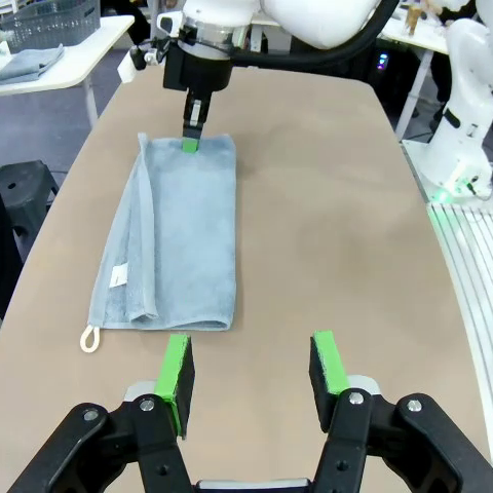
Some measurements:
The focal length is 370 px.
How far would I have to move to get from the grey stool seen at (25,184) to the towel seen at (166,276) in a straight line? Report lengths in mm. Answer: 1098mm
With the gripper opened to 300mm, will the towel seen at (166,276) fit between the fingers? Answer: yes
